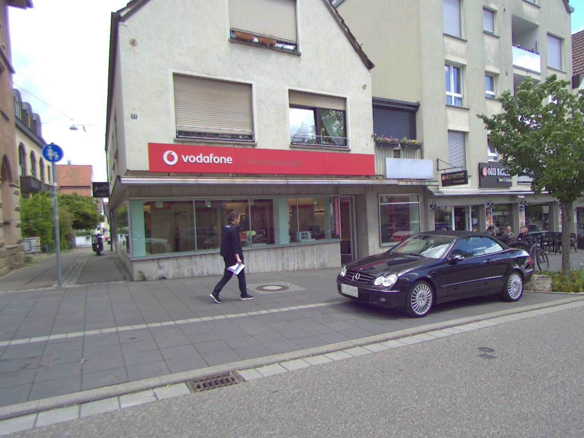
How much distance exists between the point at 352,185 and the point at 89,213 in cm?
3999

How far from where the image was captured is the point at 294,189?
11.5 m

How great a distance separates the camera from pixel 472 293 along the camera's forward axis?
773cm

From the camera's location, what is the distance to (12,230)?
46.3 ft

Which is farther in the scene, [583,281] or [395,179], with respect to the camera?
[395,179]

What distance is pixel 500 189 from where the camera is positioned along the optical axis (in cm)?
1595

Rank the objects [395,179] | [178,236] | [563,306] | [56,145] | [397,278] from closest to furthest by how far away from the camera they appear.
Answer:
[397,278] < [563,306] < [56,145] < [395,179] < [178,236]

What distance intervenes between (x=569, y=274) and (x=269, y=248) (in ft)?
26.8

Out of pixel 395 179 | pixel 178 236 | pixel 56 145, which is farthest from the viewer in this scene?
pixel 178 236

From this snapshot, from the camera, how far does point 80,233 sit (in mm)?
62373

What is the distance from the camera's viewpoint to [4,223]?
13499 millimetres

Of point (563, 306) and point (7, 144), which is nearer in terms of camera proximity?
point (563, 306)

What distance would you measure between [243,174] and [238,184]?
0.31 metres

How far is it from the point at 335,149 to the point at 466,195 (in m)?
6.93

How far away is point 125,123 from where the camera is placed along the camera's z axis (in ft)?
29.9

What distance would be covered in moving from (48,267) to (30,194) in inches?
795

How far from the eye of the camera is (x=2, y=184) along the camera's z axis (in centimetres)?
1382

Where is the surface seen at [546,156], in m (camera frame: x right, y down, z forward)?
(6.78, -1.61, 9.45)

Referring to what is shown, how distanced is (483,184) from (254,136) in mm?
10924

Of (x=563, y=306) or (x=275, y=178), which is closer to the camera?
(x=563, y=306)

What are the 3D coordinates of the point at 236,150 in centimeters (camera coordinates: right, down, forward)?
(-144, -173, 959)

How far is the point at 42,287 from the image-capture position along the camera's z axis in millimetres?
8378

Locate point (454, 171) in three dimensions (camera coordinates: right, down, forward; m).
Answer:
(6.16, -1.72, 13.57)
